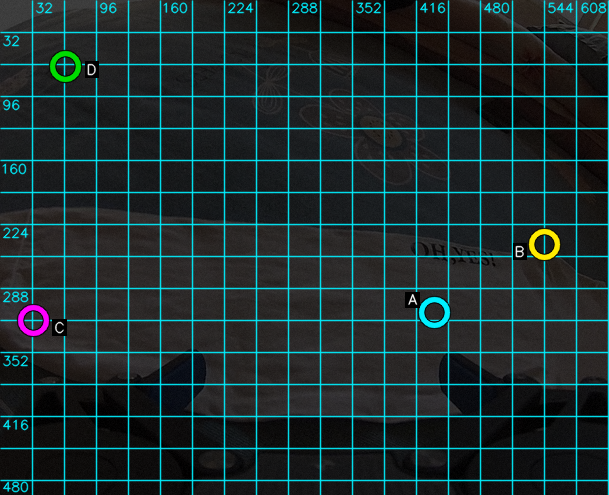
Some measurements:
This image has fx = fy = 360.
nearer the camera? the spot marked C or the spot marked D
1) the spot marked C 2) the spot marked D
1
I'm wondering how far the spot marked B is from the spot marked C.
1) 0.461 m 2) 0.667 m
1
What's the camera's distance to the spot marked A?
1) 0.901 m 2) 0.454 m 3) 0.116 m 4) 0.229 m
4
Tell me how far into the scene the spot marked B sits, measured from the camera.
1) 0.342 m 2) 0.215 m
1
